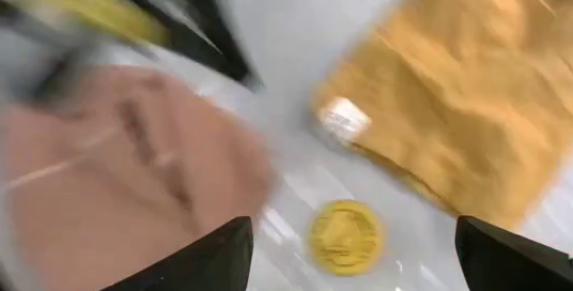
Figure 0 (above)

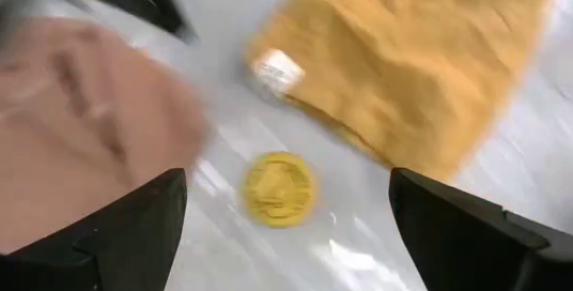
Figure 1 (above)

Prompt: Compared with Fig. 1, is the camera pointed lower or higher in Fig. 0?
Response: higher

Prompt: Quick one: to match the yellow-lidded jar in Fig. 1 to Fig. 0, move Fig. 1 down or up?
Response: down

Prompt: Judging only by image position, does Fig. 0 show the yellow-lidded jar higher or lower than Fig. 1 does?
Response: lower

